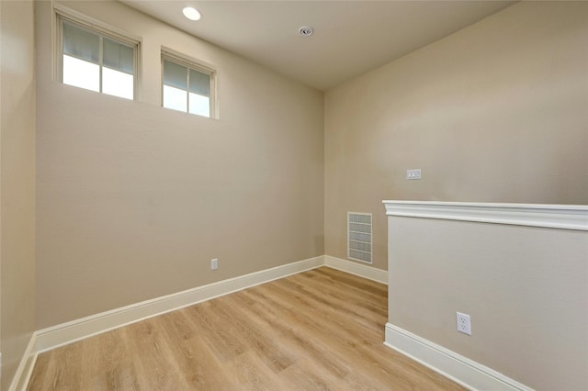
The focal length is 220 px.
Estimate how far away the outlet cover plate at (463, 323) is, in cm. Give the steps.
Endpoints: (462, 312), (464, 334)
True span ≈ 12.9 cm
Span in pixels = √((464 - 462)² + (334 - 312)²) = 22 px
Depth = focal length × true span / span in pixels = 220 × 12.9 / 22 = 129.0 cm
